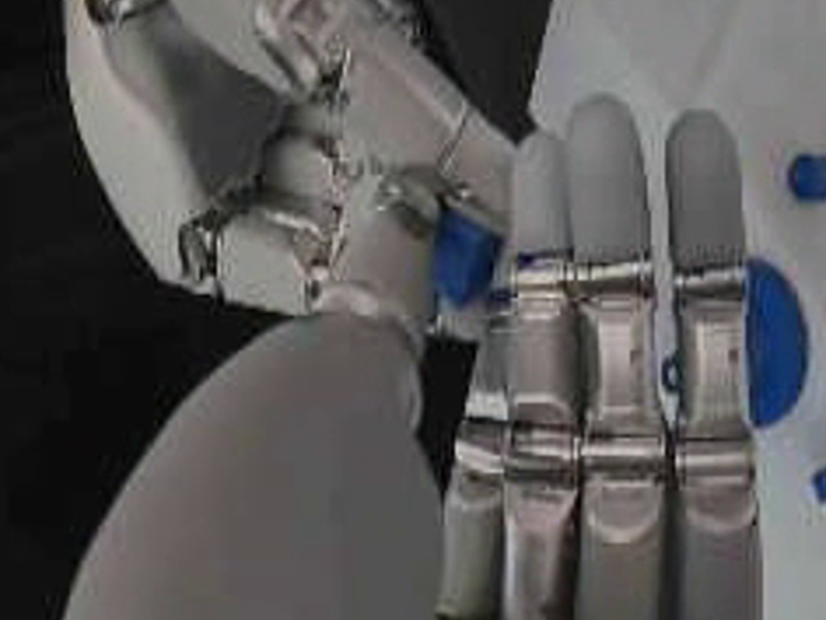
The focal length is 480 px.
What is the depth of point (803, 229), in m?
0.146
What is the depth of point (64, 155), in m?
0.885
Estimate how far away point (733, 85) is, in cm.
16.2
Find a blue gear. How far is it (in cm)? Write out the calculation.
Position in the image: (761, 348)
Edge pixels: (778, 271), (778, 422)
Apparent size = 422 - 271 = 151 px
Real size ≈ 4.8 cm
Depth = focal length · real size / apparent size = 480 · 4.8 / 151 = 15.3 cm
